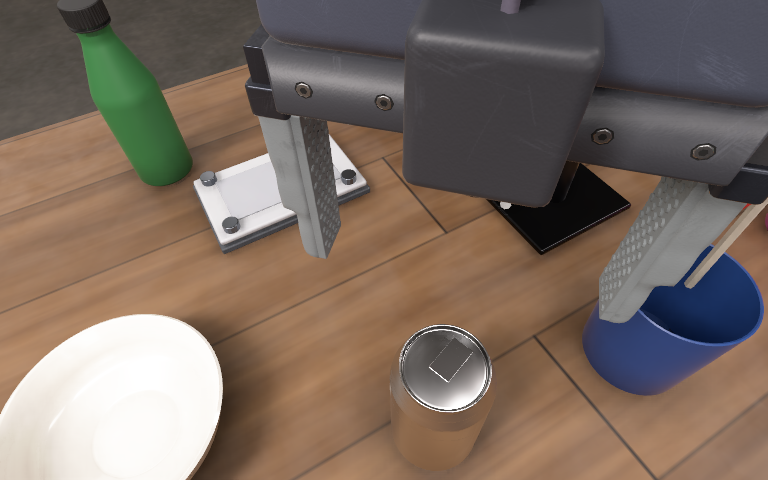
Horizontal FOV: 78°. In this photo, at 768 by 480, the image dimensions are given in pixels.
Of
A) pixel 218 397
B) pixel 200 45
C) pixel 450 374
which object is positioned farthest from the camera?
pixel 200 45

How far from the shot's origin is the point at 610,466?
0.337 m

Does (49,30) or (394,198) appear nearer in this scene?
(394,198)

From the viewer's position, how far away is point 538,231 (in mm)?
460

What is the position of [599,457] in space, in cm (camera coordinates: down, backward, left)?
(15.7, -34.1, -15.6)

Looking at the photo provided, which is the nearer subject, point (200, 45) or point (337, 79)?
point (337, 79)

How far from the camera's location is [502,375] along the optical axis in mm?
380

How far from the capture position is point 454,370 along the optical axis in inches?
10.26

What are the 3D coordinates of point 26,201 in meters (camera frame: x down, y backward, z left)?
(-0.042, -0.512, 0.388)

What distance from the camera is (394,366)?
0.271 meters

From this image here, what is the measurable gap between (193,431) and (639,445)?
32.7 cm

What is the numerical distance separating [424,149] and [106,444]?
1.220 feet

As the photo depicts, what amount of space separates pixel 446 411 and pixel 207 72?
233.4 cm

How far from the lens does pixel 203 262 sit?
0.456m

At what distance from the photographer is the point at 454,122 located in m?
0.086

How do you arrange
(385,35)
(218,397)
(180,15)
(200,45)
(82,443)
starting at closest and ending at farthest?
(385,35) → (218,397) → (82,443) → (200,45) → (180,15)

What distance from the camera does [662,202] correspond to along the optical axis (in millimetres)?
143

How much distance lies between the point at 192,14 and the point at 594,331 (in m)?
2.839

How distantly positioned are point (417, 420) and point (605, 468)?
0.569 ft

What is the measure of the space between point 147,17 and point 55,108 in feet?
2.673

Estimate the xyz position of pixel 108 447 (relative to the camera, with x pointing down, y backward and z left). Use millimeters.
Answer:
(152, -346, 202)

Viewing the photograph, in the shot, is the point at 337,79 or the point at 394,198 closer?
the point at 337,79

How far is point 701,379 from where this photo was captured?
0.374 metres
